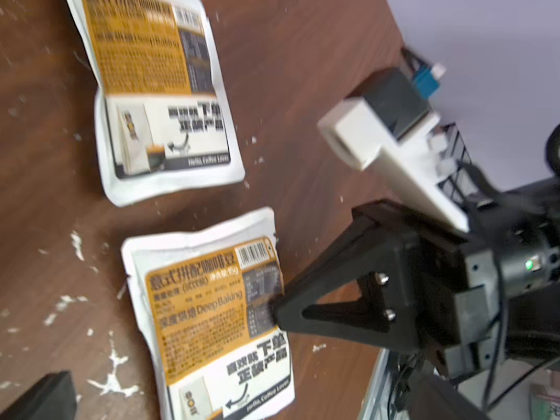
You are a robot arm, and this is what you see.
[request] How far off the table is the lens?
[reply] 181 millimetres
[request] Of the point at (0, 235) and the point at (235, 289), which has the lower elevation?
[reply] the point at (0, 235)
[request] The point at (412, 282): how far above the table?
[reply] 94 millimetres
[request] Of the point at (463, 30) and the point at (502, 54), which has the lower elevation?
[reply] the point at (463, 30)
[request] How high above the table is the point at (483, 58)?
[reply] 68 millimetres
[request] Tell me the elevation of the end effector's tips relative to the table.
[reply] 102 millimetres
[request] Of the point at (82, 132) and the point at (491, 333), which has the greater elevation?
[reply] the point at (491, 333)
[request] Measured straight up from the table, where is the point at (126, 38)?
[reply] 20 millimetres
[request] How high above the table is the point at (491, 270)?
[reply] 129 millimetres
